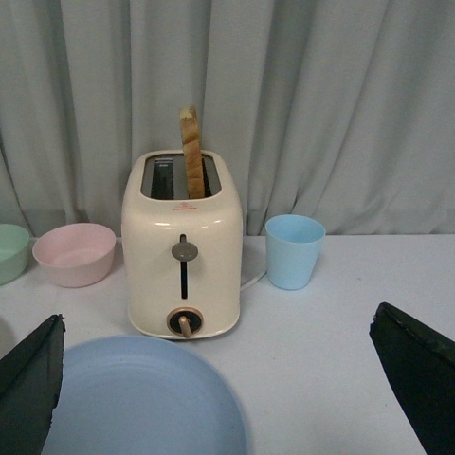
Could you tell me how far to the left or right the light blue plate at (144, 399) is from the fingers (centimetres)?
Close to 3.6 cm left.
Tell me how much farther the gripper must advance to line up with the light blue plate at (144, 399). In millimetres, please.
Around 162 mm forward.
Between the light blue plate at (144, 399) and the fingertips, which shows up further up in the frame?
The fingertips are further up in the frame.
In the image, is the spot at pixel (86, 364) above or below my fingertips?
In the image, the spot at pixel (86, 364) is below the fingertips.
